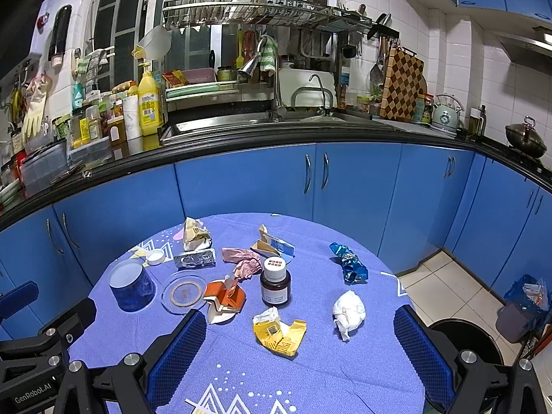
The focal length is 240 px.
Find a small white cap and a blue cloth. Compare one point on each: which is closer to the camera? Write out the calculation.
Small white cap: at (275, 266), depth ≈ 31.0 cm
Blue cloth: at (353, 399), depth ≈ 22.2 cm
Depths: 22.2 < 31.0
Closer to the camera: blue cloth
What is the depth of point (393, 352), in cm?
27.4
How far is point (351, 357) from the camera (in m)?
0.271
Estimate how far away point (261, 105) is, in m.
0.942
